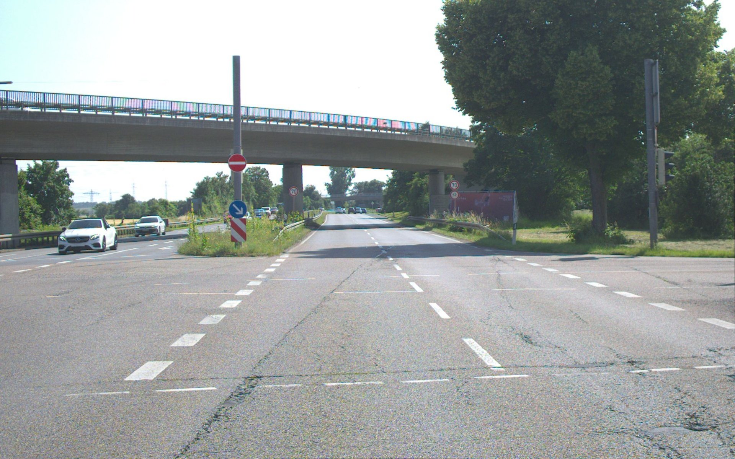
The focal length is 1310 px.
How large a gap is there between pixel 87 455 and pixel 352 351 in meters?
6.05

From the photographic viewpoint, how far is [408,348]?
14215 millimetres

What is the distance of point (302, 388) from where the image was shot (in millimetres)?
11128

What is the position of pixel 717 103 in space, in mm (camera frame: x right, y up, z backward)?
(13245, 4548, -49233)

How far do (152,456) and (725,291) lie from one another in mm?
17465

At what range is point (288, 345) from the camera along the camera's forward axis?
14.6 metres

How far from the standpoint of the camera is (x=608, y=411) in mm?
9874

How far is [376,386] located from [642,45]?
4088 cm

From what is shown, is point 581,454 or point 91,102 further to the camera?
point 91,102

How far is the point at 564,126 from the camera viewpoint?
5427 cm

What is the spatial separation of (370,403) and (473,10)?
43.8 m

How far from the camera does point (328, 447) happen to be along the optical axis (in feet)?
27.7

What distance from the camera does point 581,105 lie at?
1979 inches

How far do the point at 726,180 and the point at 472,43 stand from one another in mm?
17570

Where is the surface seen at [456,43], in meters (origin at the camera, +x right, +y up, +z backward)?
(3.71, 7.30, -53.22)

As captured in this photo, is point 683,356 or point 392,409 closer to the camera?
point 392,409

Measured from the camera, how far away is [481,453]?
8.18 m

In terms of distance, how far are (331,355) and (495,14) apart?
39.8 m

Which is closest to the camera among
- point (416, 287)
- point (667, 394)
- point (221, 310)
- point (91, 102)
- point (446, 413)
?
point (446, 413)

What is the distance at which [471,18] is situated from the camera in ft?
173

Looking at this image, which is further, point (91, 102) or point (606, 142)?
point (91, 102)

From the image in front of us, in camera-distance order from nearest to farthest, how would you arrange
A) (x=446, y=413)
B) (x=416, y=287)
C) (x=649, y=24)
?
(x=446, y=413) < (x=416, y=287) < (x=649, y=24)

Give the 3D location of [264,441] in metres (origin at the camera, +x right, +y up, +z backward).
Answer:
(-0.65, -1.40, -8.52)
